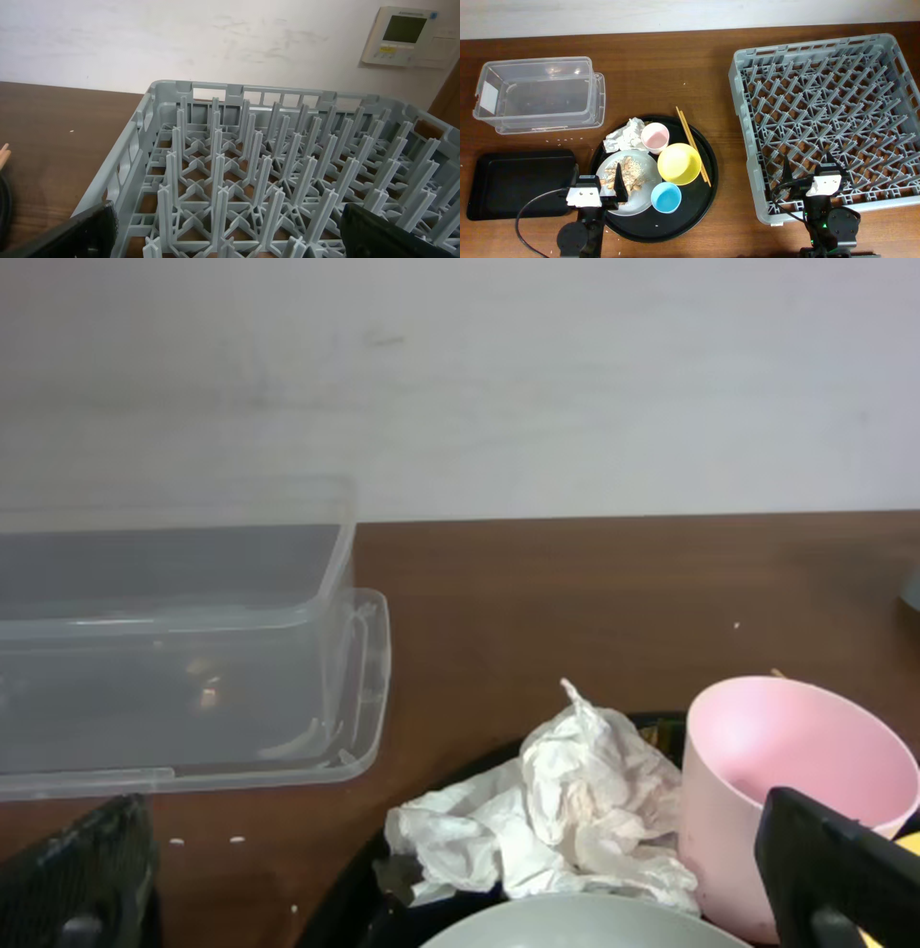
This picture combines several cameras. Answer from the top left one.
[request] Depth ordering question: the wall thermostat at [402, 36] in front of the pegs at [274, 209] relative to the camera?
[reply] No.
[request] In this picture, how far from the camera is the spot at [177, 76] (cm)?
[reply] 59.8 cm.
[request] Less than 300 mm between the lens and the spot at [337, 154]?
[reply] No.
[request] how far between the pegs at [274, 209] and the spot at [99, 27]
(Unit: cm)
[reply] My estimate is 56.3 cm.
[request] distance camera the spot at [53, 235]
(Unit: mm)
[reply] The camera is 65 mm from the spot at [53, 235].
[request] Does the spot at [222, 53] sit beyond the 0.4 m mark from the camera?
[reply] Yes.
